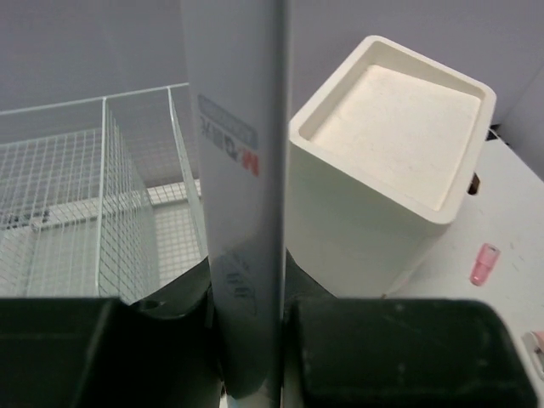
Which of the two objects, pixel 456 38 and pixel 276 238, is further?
pixel 456 38

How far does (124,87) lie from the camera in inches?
19.95

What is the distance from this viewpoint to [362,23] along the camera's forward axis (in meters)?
0.521

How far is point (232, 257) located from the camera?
0.236 ft

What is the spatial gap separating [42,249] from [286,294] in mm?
653

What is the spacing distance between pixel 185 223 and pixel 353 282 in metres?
0.322

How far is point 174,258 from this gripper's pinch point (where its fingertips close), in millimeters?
463

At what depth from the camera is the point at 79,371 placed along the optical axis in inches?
1.18

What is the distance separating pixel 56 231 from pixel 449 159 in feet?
2.143

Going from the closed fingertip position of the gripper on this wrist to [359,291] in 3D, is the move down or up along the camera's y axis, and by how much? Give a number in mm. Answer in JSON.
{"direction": "down", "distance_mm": 105}

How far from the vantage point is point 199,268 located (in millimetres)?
103

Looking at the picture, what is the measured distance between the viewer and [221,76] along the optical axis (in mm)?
54

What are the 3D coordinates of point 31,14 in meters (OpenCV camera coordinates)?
(-0.287, -0.235, 0.404)

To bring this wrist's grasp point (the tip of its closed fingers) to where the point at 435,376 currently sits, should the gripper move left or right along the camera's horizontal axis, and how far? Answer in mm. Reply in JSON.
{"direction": "right", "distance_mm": 21}

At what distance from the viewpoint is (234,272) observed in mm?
74

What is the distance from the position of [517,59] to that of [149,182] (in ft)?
2.523

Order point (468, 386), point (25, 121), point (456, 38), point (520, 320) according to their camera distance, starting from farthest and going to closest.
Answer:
point (456, 38) → point (520, 320) → point (25, 121) → point (468, 386)

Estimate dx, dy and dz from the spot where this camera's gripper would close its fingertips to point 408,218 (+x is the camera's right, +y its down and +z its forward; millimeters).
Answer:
(146, -6, 177)

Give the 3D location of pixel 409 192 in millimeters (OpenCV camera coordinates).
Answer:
(153, -16, 354)

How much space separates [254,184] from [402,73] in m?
0.512

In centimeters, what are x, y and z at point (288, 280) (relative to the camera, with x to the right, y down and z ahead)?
(0.6, 2.0, 9.2)

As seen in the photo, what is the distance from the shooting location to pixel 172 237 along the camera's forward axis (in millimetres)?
606

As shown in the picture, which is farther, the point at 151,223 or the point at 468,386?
the point at 151,223

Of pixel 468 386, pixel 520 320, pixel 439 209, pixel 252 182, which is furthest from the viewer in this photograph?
pixel 520 320

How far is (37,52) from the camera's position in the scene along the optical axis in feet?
1.435

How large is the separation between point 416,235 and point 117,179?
0.365m

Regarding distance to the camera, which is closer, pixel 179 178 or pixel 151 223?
pixel 151 223
